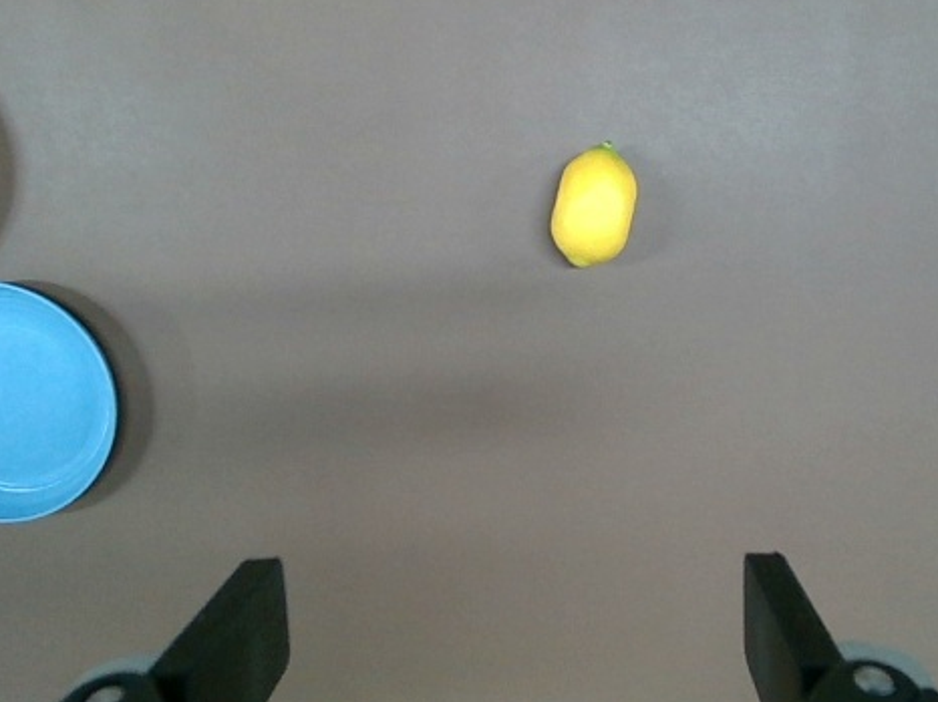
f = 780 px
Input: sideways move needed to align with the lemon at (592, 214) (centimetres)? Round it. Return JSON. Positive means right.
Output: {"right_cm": 3}
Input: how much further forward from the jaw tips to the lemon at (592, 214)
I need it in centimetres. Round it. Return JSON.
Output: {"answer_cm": 40}
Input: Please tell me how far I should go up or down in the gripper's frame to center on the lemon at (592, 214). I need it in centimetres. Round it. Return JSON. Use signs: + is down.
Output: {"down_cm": -6}
